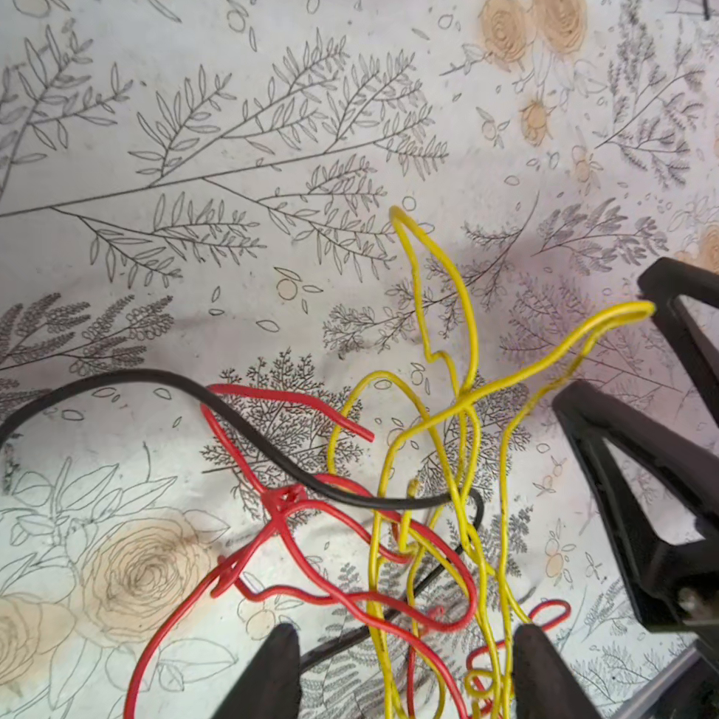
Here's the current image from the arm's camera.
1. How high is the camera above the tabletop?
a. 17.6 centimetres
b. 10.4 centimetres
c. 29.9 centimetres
a
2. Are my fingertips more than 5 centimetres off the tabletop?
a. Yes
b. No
a
